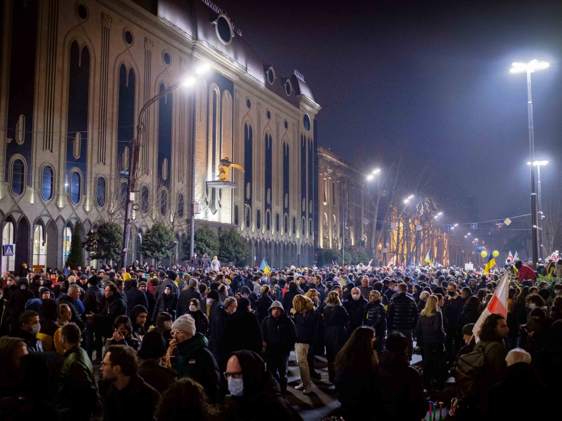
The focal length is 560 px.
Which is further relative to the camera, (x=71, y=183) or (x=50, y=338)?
(x=71, y=183)

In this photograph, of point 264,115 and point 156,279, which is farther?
point 264,115

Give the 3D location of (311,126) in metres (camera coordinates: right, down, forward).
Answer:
(3.82, -10.60, 69.76)

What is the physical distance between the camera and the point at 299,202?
6517 cm

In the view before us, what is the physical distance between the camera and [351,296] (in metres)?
12.2

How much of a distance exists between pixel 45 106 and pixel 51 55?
9.95 feet

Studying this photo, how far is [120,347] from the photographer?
4.68 metres

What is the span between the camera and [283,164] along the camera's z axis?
61419mm

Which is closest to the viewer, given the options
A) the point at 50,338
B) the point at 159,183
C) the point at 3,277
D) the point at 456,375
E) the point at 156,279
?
the point at 456,375

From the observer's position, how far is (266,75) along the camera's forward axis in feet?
194

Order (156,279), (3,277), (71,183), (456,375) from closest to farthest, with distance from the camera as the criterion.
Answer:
(456,375) < (156,279) < (3,277) < (71,183)

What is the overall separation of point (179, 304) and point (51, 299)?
4823mm

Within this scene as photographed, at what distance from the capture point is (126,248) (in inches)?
832

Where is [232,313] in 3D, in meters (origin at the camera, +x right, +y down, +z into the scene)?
(-0.78, 1.65, 8.89)

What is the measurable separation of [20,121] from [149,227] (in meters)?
11.7

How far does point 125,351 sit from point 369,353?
238 cm

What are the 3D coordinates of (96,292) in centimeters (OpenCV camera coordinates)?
(-420, 187, 1255)

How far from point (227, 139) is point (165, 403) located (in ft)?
156

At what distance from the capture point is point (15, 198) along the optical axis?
29238 mm

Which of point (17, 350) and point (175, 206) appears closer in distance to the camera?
point (17, 350)

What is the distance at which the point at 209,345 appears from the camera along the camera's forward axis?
922 centimetres

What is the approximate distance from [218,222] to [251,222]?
707cm

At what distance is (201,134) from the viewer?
4599cm
